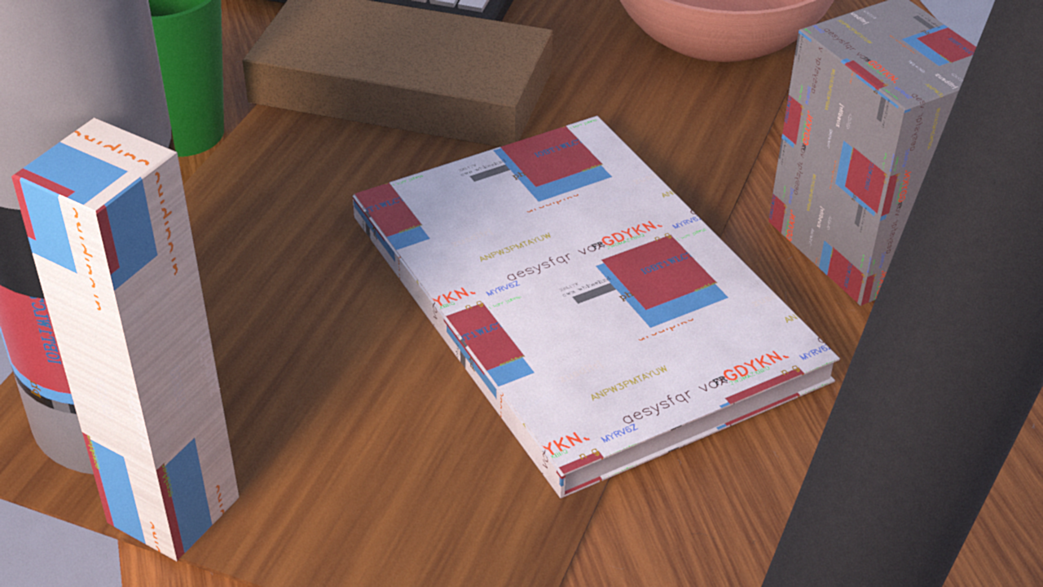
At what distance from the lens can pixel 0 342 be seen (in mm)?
1951

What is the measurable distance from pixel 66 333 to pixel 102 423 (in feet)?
0.156

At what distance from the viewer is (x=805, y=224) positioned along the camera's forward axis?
78.9 centimetres

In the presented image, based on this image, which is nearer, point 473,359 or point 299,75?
point 473,359

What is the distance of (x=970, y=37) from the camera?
2.526 meters

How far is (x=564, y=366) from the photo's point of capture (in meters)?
0.709

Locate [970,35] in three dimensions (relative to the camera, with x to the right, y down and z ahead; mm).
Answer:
(764, -439, 2530)

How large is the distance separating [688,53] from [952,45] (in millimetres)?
215

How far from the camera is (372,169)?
0.847 m

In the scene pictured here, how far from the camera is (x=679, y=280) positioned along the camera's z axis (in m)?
0.756

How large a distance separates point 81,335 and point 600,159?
0.350m

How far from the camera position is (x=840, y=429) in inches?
14.68

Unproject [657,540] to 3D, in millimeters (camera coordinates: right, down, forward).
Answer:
(60, 109, 656)

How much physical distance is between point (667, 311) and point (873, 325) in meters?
0.381

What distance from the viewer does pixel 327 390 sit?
71.8cm

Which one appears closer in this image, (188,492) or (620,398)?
(188,492)
